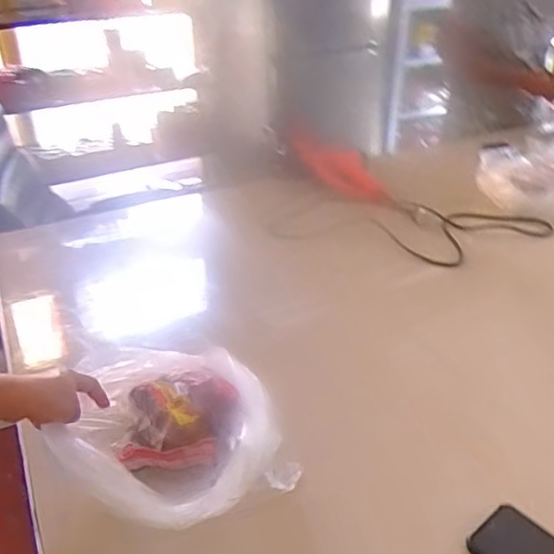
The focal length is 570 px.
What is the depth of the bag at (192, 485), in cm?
68.1
